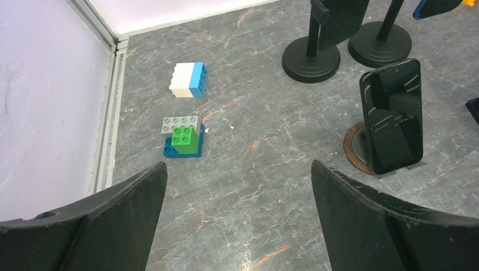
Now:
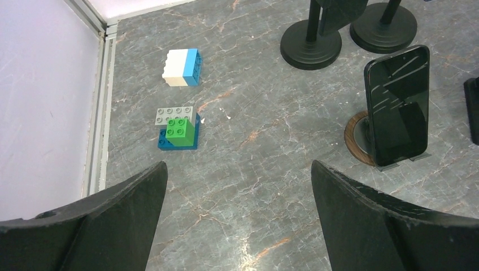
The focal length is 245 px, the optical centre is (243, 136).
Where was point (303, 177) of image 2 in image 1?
[303, 185]
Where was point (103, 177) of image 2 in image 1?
[108, 183]
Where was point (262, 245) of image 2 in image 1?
[263, 252]
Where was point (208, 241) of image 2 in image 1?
[209, 247]
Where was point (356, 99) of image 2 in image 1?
[355, 111]
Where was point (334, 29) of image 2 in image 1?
[333, 44]
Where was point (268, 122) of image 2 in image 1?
[269, 132]
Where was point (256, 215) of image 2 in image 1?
[257, 222]
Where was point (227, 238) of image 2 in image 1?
[229, 244]
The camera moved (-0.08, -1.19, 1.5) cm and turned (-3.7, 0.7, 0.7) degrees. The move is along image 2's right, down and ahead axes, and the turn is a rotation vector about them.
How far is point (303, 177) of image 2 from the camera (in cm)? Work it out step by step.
In image 1: (303, 185)
Lens distortion: small
Without the rotation = (303, 185) rotated by (3.7, -0.7, -0.7) degrees = (300, 168)
Parallax in y = 168 - 177 = -9 px, too small to triangulate
Depth by eye ~ 37.4 cm
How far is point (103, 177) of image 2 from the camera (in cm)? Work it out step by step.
In image 1: (108, 183)
Lens distortion: small
Without the rotation = (108, 183) rotated by (3.7, -0.7, -0.7) degrees = (106, 169)
Parallax in y = 169 - 177 = -8 px, too small to triangulate
Depth by eye ~ 43.0 cm
